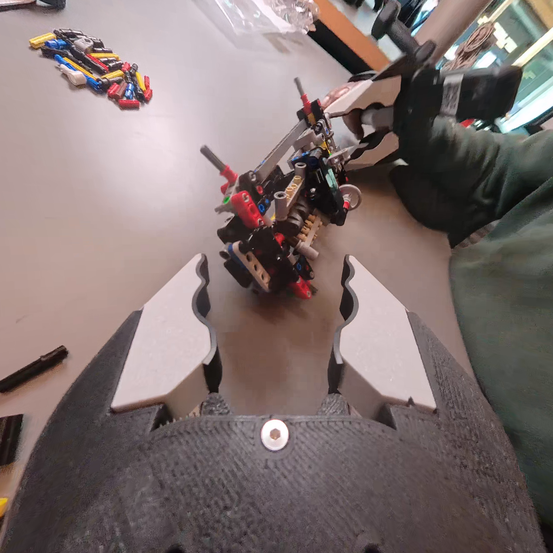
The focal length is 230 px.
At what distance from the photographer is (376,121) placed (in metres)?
0.301

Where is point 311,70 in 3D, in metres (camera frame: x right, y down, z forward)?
(0.067, -0.396, 0.447)

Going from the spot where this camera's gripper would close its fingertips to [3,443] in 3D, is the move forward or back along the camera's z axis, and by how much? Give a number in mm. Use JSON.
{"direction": "back", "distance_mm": 66}

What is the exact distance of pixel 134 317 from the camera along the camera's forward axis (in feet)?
0.279

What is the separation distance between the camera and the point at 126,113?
0.190m

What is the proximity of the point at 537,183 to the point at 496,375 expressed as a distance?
0.922 ft

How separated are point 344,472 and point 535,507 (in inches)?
12.49

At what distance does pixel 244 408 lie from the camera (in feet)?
0.445

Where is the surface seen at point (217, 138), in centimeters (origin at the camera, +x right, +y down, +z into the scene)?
(-5.9, -13.6, 22.9)

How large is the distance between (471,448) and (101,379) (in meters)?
0.094

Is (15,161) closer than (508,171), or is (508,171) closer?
(15,161)

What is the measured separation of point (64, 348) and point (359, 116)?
38.7 cm

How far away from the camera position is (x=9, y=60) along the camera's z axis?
16.1 cm

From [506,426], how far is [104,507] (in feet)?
1.098

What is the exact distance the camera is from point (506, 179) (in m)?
0.347

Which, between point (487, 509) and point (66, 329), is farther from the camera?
point (66, 329)

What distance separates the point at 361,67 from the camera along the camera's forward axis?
570 millimetres

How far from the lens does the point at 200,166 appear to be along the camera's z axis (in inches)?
7.97

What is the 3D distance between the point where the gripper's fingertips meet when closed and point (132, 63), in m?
0.240

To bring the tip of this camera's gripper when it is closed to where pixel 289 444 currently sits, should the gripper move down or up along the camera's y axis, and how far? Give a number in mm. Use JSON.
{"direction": "down", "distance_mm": 50}

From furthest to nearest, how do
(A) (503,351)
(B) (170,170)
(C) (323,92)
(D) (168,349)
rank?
(C) (323,92) → (A) (503,351) → (B) (170,170) → (D) (168,349)

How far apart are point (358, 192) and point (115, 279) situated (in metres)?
0.177

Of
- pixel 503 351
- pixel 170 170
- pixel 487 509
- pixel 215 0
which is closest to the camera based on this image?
pixel 487 509

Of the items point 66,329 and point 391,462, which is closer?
point 391,462

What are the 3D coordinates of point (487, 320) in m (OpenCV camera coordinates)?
(0.250, 0.052, 0.275)

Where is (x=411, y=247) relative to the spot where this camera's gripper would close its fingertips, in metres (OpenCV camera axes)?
(0.188, -0.026, 0.170)

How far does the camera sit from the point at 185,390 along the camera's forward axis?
0.210 feet
